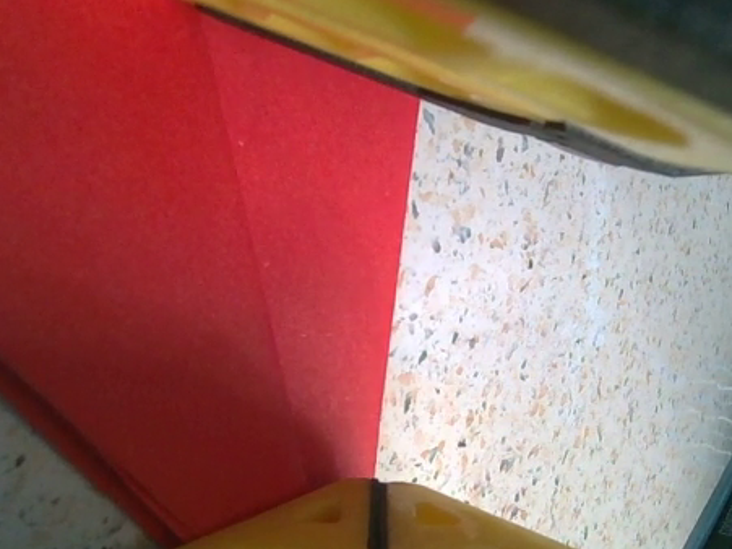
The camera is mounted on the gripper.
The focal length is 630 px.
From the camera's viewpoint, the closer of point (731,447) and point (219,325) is point (219,325).
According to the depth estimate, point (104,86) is 6.2 cm from the camera.
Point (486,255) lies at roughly 12.1 cm from the camera.
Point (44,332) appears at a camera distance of 6.0 cm.
